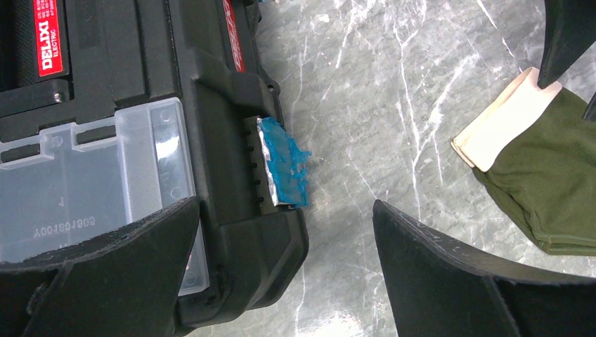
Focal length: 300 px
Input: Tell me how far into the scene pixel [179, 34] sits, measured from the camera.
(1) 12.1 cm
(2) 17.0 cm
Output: (2) 17.0 cm
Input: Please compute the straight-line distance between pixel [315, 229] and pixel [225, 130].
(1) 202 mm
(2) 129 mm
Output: (1) 202 mm
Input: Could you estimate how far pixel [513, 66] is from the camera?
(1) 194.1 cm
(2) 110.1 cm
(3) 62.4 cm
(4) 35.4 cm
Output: (4) 35.4 cm
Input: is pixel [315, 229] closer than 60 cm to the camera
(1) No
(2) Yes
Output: (2) Yes
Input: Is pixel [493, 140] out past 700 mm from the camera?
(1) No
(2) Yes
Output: (1) No
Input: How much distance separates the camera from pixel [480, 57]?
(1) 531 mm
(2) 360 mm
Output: (2) 360 mm
